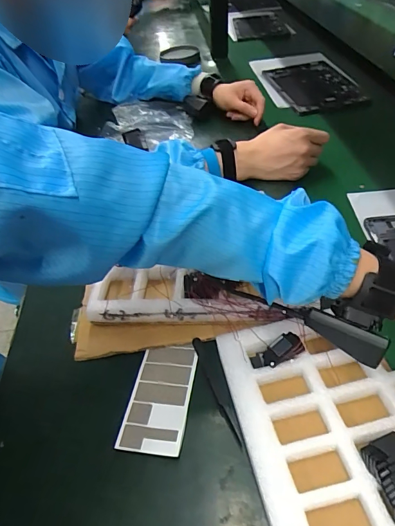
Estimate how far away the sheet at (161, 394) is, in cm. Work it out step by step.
Edges: (167, 346), (147, 454)
True size ≈ 10.6 cm
Apparent size = √((167 − 147)² + (454 − 346)²) = 110 px
Focal length ≈ 380 px
Distance from the camera = focal length × true size ÷ apparent size = 380 × 10.6 ÷ 110 = 36.6 cm
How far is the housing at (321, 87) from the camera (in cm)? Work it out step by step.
Edges: (262, 72), (368, 101)
True size ≈ 26.0 cm
Apparent size = √((368 − 262)² + (101 − 72)²) = 110 px
Distance from the camera = focal length × true size ÷ apparent size = 380 × 26.0 ÷ 110 = 89.8 cm
